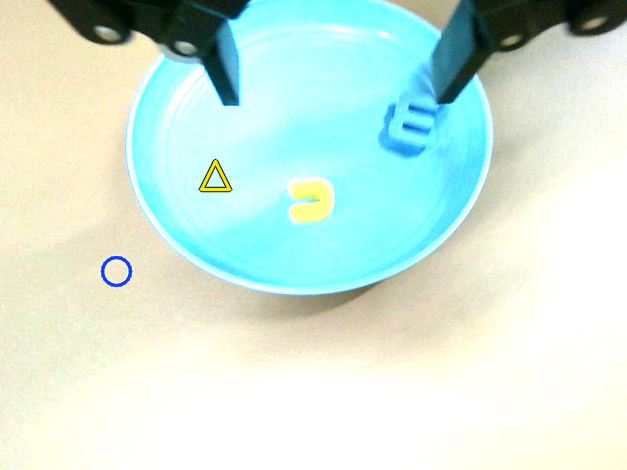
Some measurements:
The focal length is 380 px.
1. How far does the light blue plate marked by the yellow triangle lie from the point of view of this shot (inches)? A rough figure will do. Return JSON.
{"value_in": 9}
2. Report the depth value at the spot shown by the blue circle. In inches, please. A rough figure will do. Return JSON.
{"value_in": 8}
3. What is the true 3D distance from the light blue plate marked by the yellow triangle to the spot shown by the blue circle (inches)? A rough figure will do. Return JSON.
{"value_in": 3}
